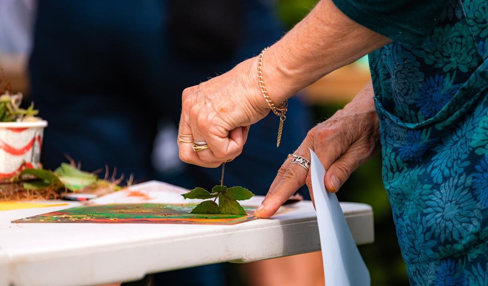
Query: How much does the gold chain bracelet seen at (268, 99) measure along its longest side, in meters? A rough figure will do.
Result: 0.10 m
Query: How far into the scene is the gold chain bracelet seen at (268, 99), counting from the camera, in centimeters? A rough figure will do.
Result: 97 cm
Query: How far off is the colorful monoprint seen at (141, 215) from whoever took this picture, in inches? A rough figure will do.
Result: 40 in
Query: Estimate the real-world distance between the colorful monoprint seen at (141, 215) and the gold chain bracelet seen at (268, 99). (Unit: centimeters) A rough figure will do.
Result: 19 cm
